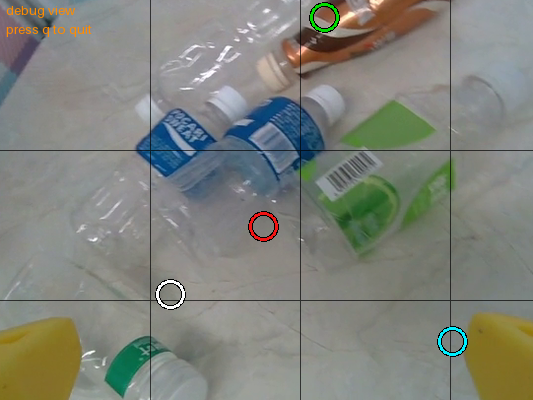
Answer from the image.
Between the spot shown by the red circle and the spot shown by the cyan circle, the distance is 5.5 inches.
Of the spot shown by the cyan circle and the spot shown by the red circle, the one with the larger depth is the spot shown by the red circle.
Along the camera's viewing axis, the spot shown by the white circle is 11.5 inches out.
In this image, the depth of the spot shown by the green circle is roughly 11.8 inches.
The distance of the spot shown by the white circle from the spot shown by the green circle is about 9.7 inches.
